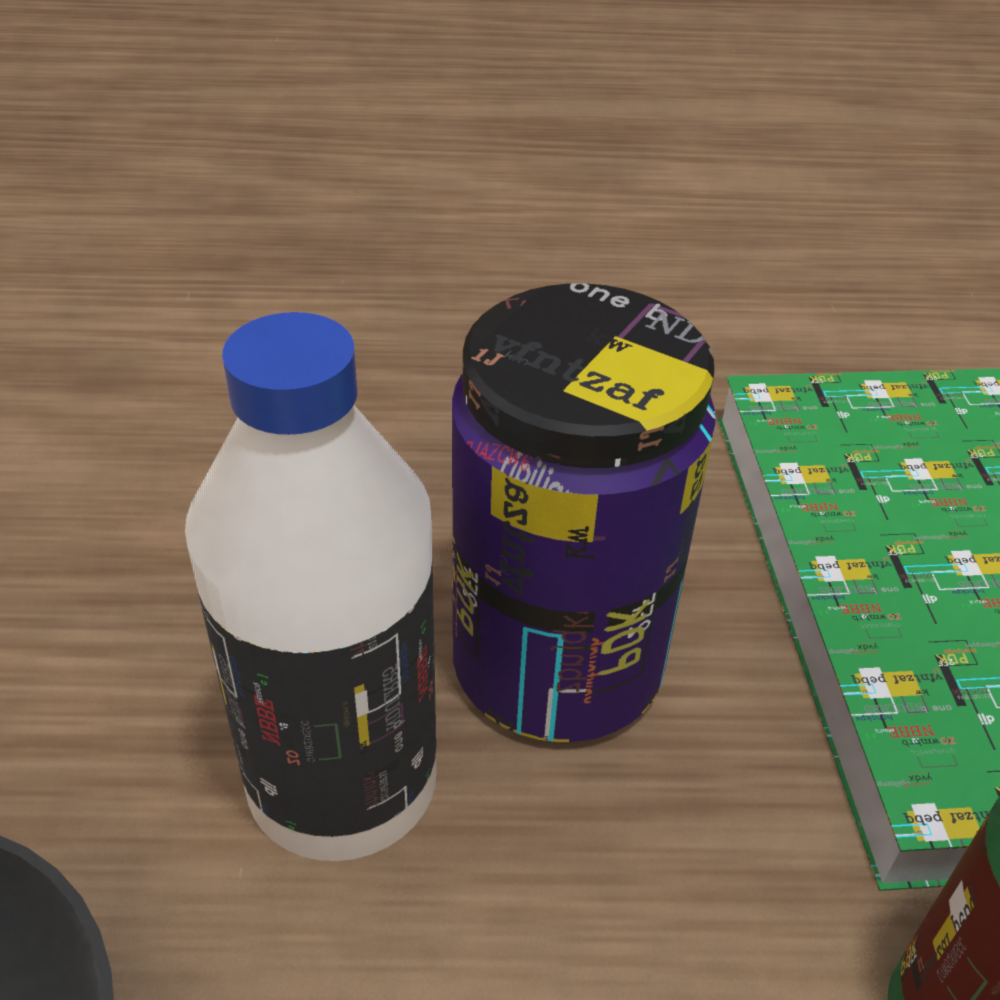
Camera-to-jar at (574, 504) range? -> 30.8 cm
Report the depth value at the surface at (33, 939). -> 31.5 cm
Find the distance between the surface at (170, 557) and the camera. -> 45.1 cm
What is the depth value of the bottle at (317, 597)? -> 27.4 cm
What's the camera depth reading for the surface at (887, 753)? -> 36.3 cm
